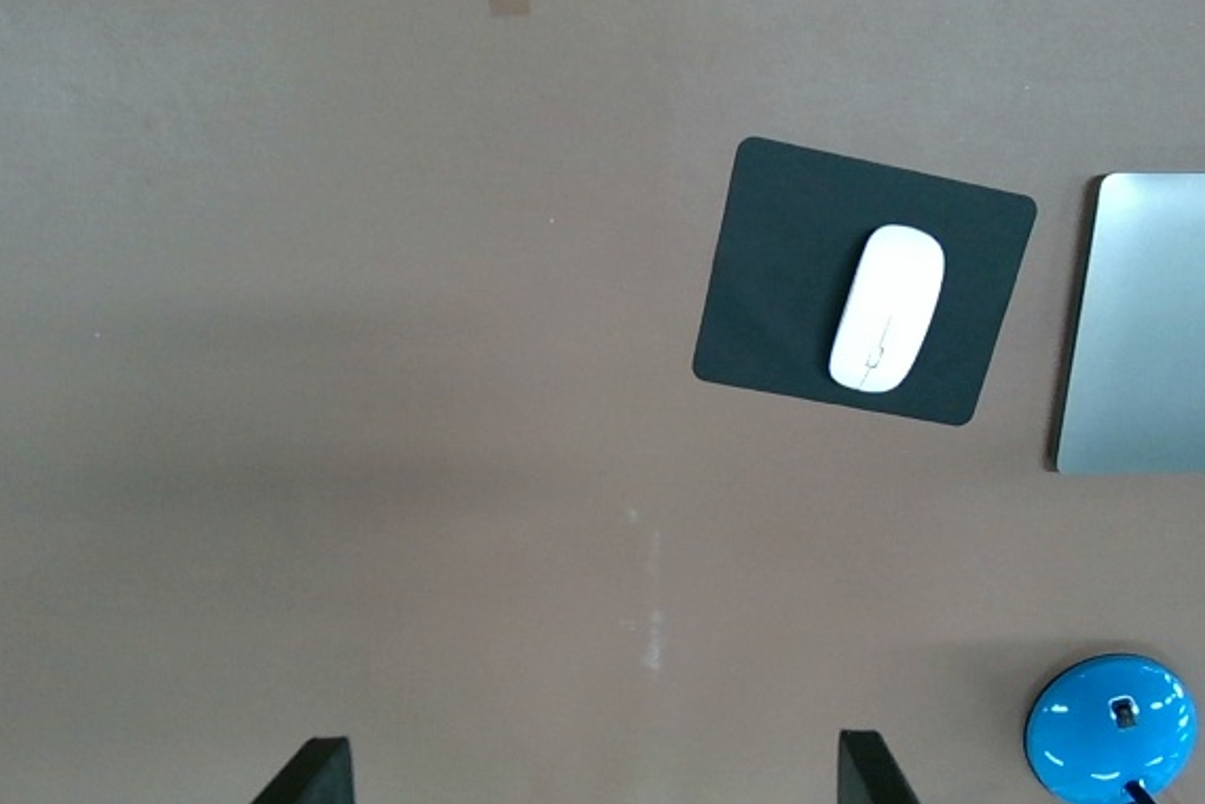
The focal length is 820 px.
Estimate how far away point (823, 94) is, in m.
0.517
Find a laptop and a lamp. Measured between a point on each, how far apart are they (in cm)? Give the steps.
Laptop: at (1195, 324), depth: about 57.4 cm
Lamp: at (1113, 733), depth: about 66.0 cm
Gap across the image: about 32.0 cm
Depth gap = 66.0 - 57.4 = 8.6 cm
Distance = sqrt(gap across the image^2 + depth gap^2) = sqrt(32.0^2 + 8.6^2) = 33.1 cm
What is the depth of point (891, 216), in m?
0.544
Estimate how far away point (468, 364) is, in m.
0.559
